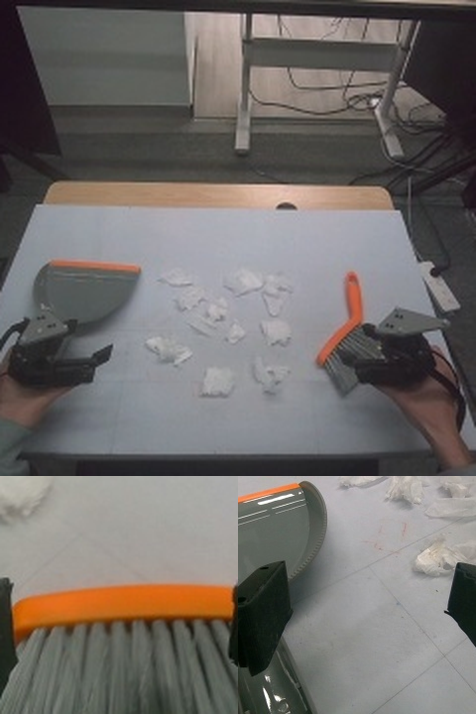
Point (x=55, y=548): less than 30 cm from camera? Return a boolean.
true

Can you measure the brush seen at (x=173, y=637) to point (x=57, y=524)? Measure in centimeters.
9.2 cm

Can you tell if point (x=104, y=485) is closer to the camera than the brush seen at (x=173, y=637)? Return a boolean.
false

